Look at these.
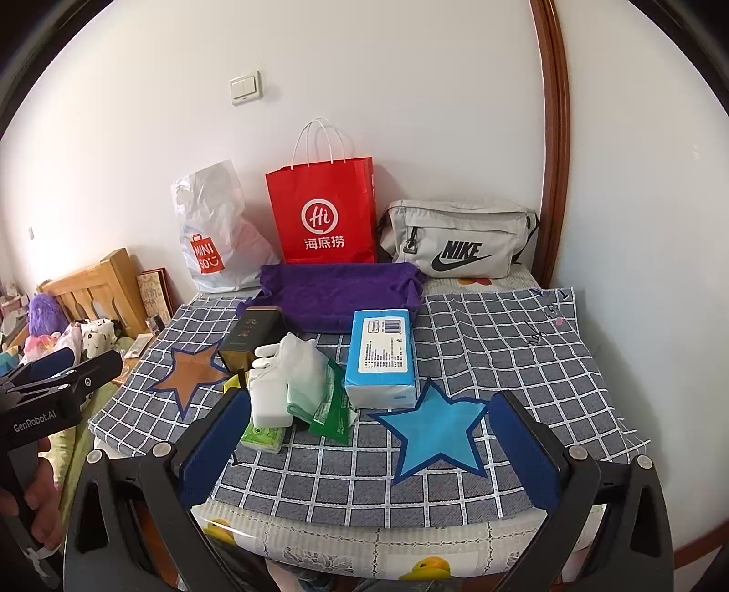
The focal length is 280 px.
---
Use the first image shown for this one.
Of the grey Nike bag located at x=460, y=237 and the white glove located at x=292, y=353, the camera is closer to the white glove.
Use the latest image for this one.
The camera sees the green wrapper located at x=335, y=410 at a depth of thirty-four centimetres.
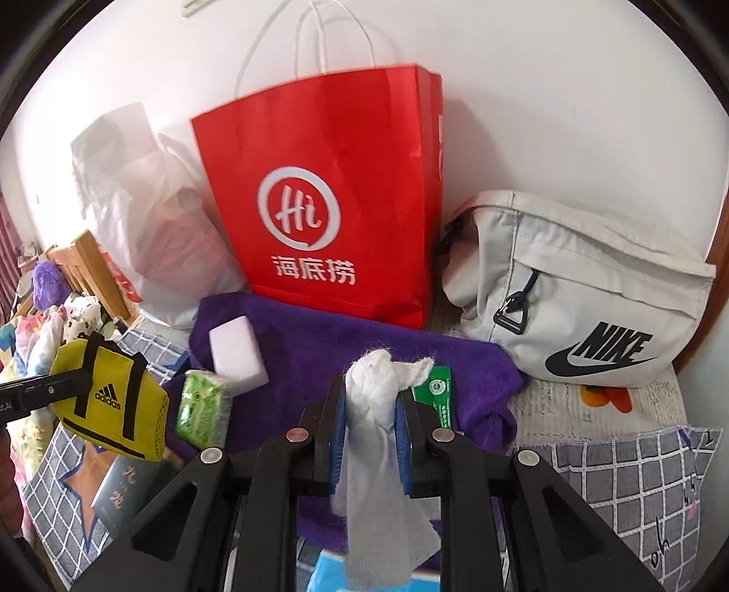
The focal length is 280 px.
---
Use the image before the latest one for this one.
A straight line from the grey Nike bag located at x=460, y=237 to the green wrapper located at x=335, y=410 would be forty-five centimetres long.
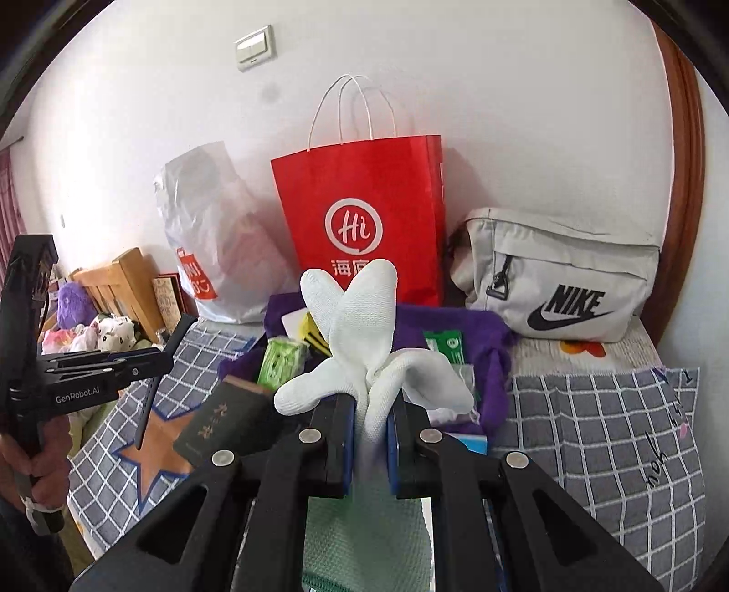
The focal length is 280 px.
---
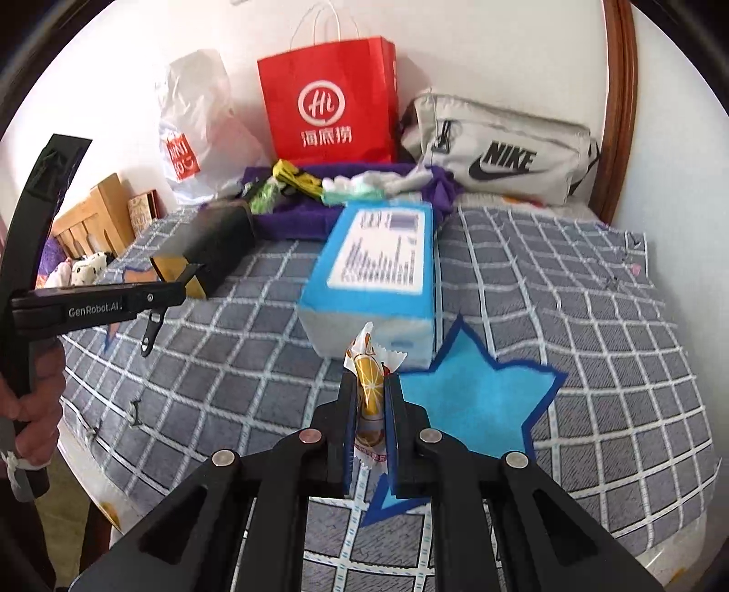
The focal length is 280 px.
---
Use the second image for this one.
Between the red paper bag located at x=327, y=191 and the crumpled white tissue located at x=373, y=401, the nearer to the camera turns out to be the crumpled white tissue.
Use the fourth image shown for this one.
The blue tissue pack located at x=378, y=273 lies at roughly nineteen centimetres from the camera.
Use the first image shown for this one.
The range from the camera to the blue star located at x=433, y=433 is thirty-three centimetres.
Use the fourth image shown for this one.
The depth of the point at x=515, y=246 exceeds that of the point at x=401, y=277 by eleven centimetres.
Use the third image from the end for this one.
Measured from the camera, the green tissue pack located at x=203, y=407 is twenty-two centimetres away.
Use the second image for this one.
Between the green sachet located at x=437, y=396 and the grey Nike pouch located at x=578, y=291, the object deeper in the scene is the green sachet.
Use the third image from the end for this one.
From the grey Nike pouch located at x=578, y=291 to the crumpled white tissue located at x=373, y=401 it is twenty centimetres.
